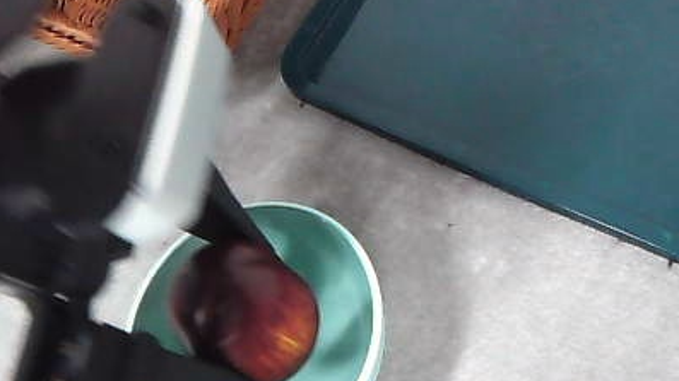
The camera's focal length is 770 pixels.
[request] Comparing the dark teal rectangular tray @ 631,77 with the red apple @ 243,311, is it an error to call the dark teal rectangular tray @ 631,77 the larger one?
[reply] No
[request] Would it be wrong to call the red apple @ 243,311 the smaller one compared with the dark teal rectangular tray @ 631,77?
[reply] No
[request] If an object sitting exactly at the photo's centre swapped places with the dark teal rectangular tray @ 631,77, which way would that object move, left or right?
[reply] Right
